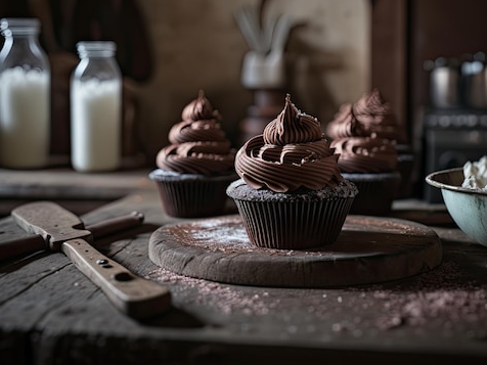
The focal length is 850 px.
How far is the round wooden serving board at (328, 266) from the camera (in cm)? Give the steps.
Endpoints: (147, 251), (441, 251)
Actual size ≈ 15.6 cm
Size in pixels = 441 - 147 = 294 px
Depth = focal length · actual size / size in pixels = 850 · 15.6 / 294 = 45.1 cm
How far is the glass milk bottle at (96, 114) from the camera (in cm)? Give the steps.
Endpoints: (96, 41), (96, 171)
Actual size ≈ 14.7 cm
Size in pixels = 171 - 41 = 130 px
Depth = focal length · actual size / size in pixels = 850 · 14.7 / 130 = 96.1 cm
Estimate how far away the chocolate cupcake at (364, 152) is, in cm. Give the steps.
Endpoints: (353, 103), (387, 214)
Actual size ≈ 8.2 cm
Size in pixels = √((387 - 353)² + (214 - 103)²) = 116 px
Depth = focal length · actual size / size in pixels = 850 · 8.2 / 116 = 60.1 cm
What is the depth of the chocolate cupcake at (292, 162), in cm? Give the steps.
Endpoints: (266, 124), (333, 242)
Actual size ≈ 7.6 cm
Size in pixels = √((333 - 266)² + (242 - 124)²) = 136 px
Depth = focal length · actual size / size in pixels = 850 · 7.6 / 136 = 47.5 cm
